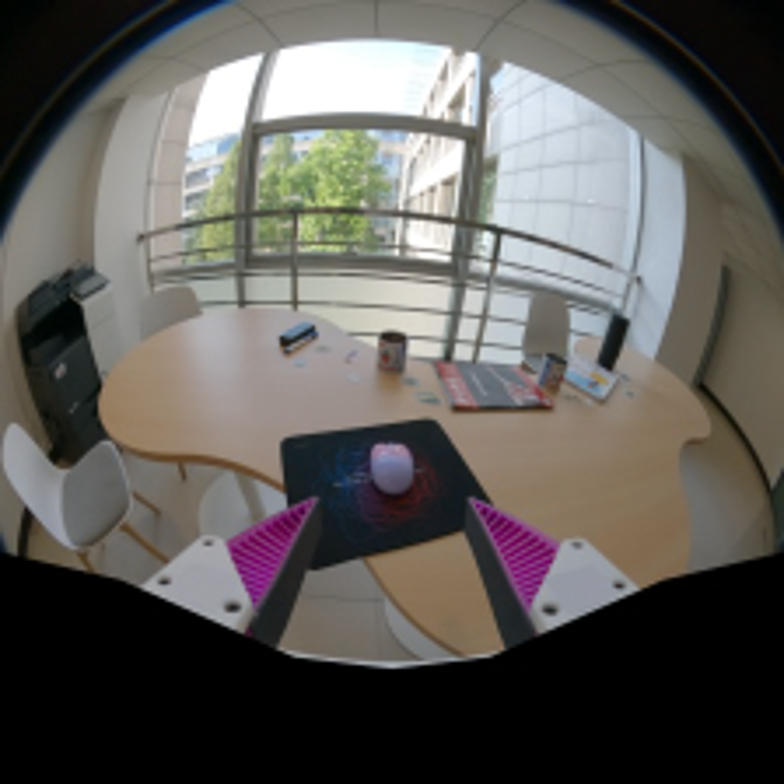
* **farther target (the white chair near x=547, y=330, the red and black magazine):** The white chair
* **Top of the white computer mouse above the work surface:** 2.0 inches
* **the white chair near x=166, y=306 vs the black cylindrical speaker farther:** The white chair
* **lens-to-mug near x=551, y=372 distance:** 28.9 inches
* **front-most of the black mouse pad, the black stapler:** The black mouse pad
